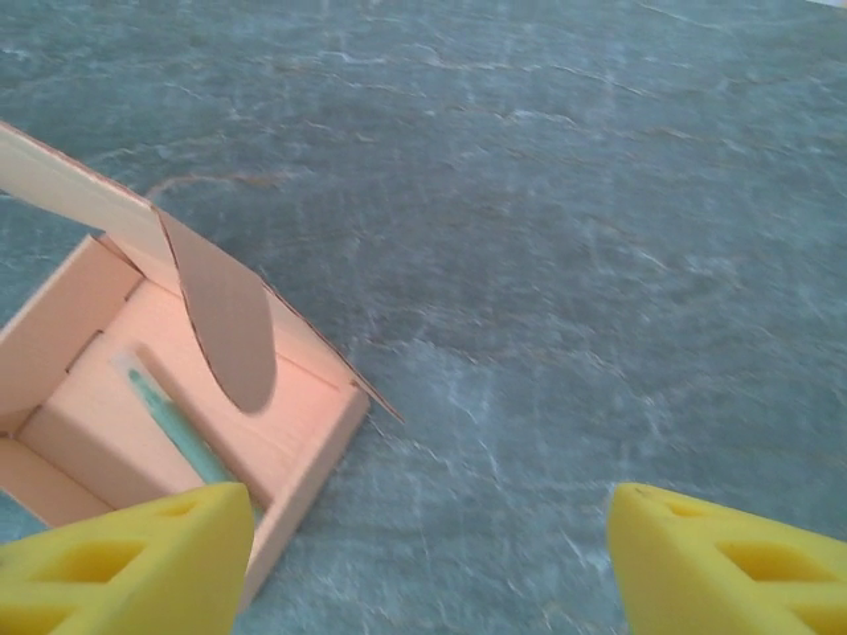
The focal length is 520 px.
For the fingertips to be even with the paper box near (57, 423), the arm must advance 13.6 cm.
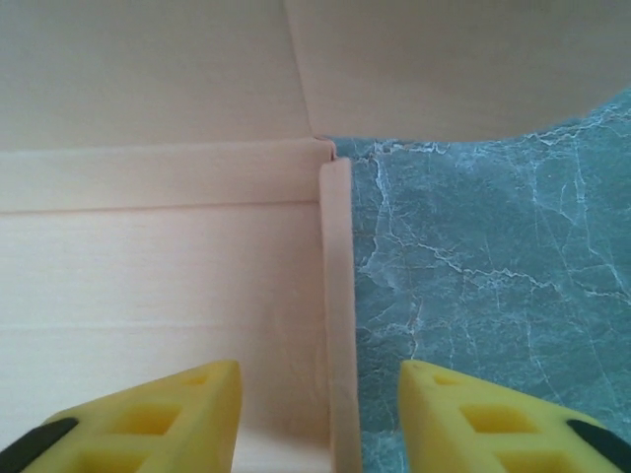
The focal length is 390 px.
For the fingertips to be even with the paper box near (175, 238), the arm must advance 4.6 cm.
